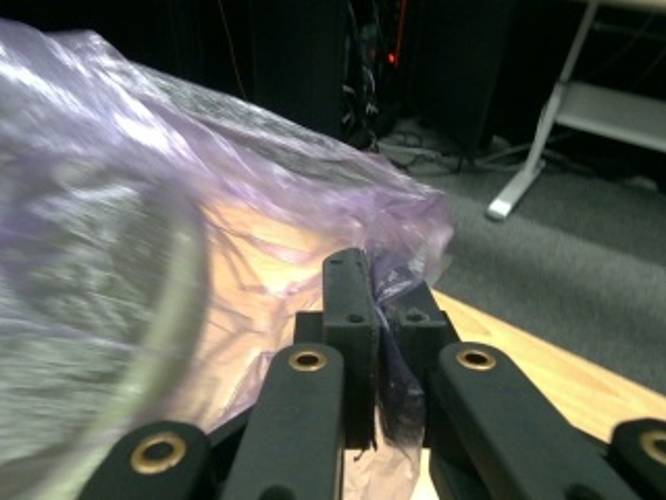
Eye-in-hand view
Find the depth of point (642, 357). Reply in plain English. In camera coordinates, point (642, 357) has a depth of 1.18 meters.
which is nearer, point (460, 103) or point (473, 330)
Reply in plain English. Between point (473, 330) and point (460, 103), the nearer to the camera turns out to be point (473, 330).
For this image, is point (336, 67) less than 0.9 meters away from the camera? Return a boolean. false
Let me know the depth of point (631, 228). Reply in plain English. The camera is separated from point (631, 228) by 1.60 meters.
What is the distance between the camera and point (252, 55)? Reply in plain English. The z-distance from the camera to point (252, 55) is 1.43 meters.
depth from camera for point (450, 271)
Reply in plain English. The distance from the camera to point (450, 271) is 1.40 meters.
